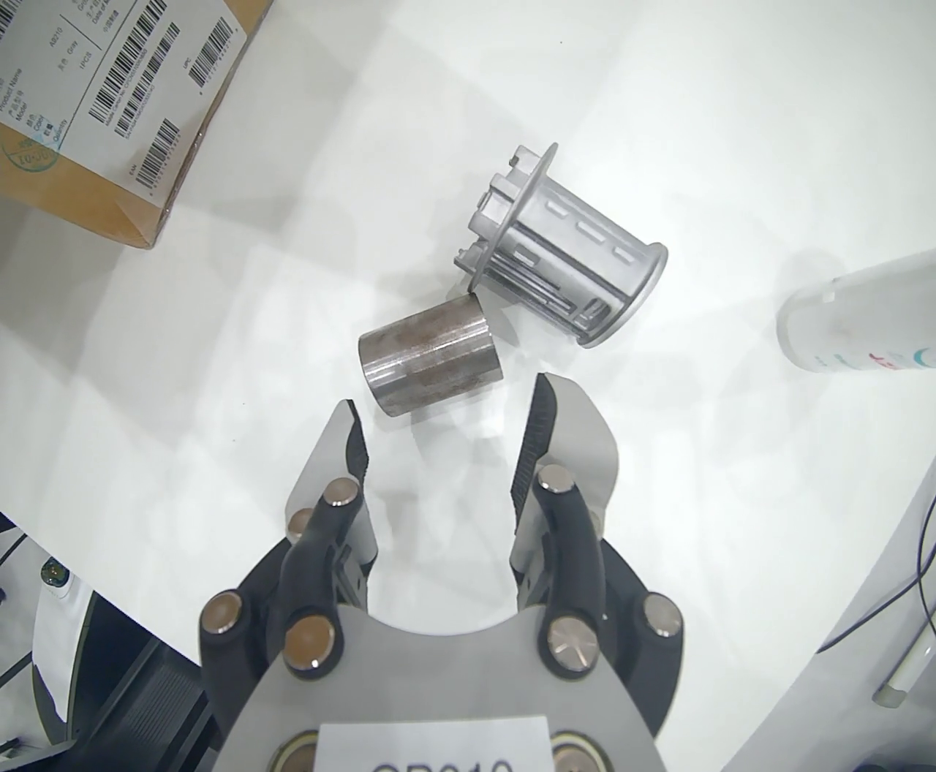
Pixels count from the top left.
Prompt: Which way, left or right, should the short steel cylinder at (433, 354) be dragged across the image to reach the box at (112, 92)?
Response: left

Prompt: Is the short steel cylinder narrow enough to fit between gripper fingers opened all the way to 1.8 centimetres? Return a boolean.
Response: false

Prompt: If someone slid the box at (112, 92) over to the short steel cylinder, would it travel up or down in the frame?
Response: down

